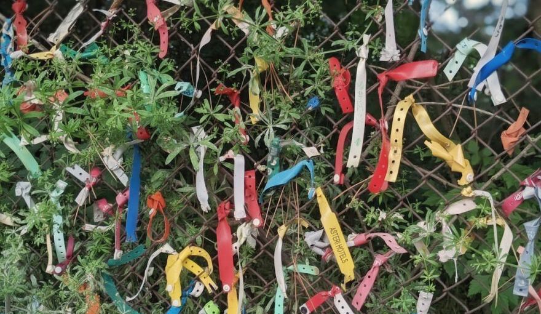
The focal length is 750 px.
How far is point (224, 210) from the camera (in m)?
0.945
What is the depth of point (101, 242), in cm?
99.8
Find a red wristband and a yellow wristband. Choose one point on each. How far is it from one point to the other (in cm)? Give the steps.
Red wristband: at (225, 247), depth ≈ 93.5 cm
Yellow wristband: at (335, 237), depth ≈ 90.0 cm
Difference in the image plane ≈ 13.5 cm
Depth difference = 93.5 − 90.0 = 3.5 cm
Straight-line distance = √(difference in the image plane² + depth difference²) = √(13.5² + 3.5²) = 13.9 cm
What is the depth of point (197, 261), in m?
0.998
